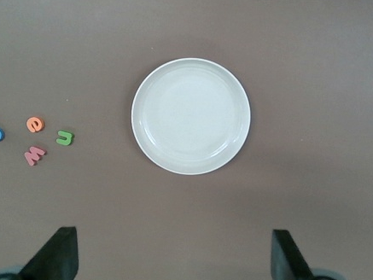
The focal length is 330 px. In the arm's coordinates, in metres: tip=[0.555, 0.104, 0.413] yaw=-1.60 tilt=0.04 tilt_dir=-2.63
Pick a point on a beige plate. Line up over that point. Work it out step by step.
Beige plate: at (190, 116)
Going straight down, the gripper lands at: (185, 114)
Error right in the picture ≈ 0.009 m
Error up in the picture ≈ -0.003 m
Picture right, in the arm's axes = (cos(yaw), sin(yaw)) = (cos(-1.60), sin(-1.60)) = (-0.029, -1.000)
Picture up, in the arm's axes = (-sin(yaw), cos(yaw)) = (1.000, -0.029)
Move = error right × picture right + error up × picture up = 0.009 × (-0.029, -1.000) + (-0.003) × (1.000, -0.029) = (-0.003, -0.009) m
New position = tip + move = (0.555, 0.104) + (-0.003, -0.009) = (0.552, 0.095) m
Distance to move = √((-0.003)² + (-0.009)²) = 0.009 m
Lined up before the move (within 0.02 m)? 0.009 < 0.02, so yes
